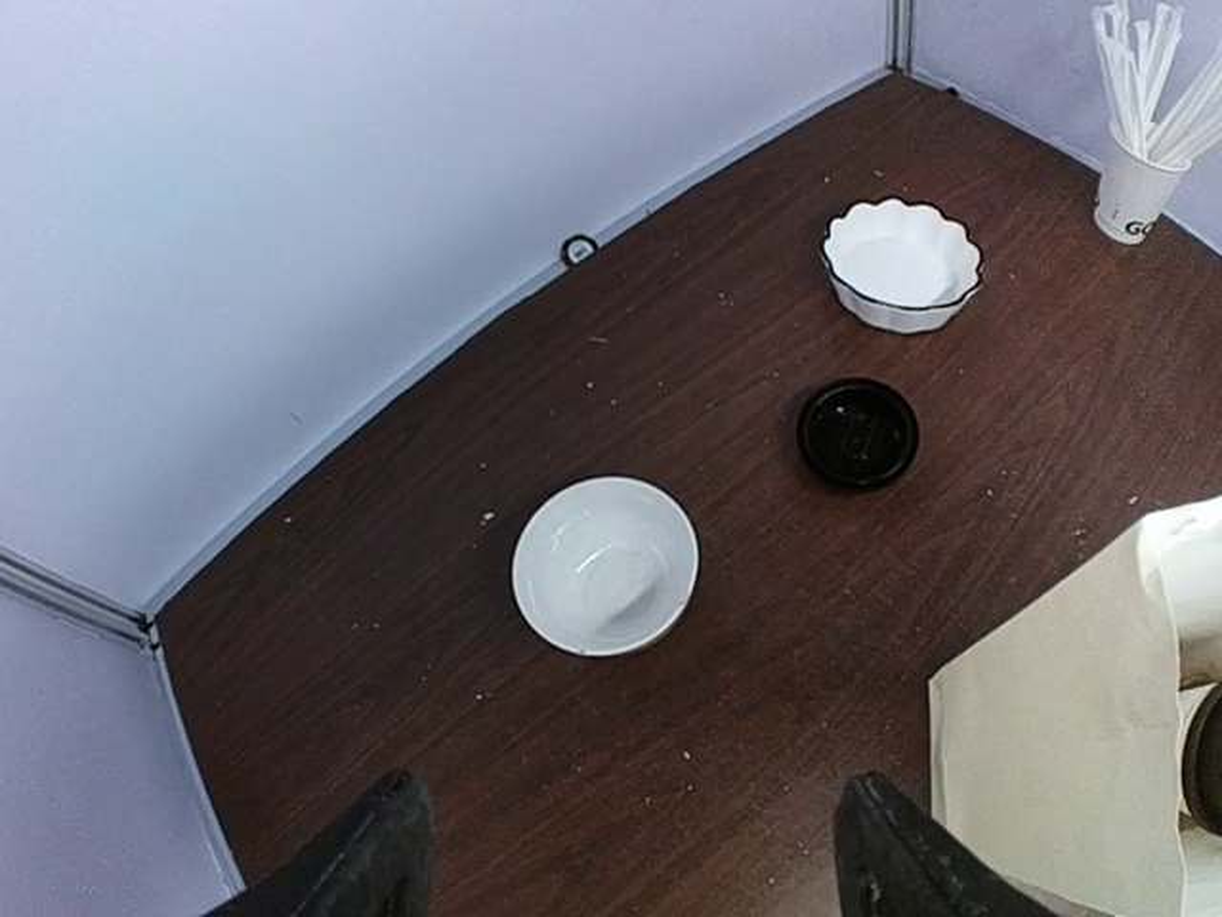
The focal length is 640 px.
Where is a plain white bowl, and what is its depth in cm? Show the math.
Location: (608, 553)
Edge pixels: (512, 567), (697, 567)
Size in pixels = 697 - 512 = 185 px
Real size: about 11.8 cm
Distance = focal length * real size / size in pixels = 640 * 11.8 / 185 = 40.8 cm
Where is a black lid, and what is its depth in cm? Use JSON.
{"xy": [860, 438], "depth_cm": 45.3}
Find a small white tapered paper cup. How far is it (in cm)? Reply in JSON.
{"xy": [1138, 186], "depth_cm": 42.7}
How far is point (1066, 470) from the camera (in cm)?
40.9
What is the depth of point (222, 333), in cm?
45.9
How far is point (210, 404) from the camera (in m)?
0.491
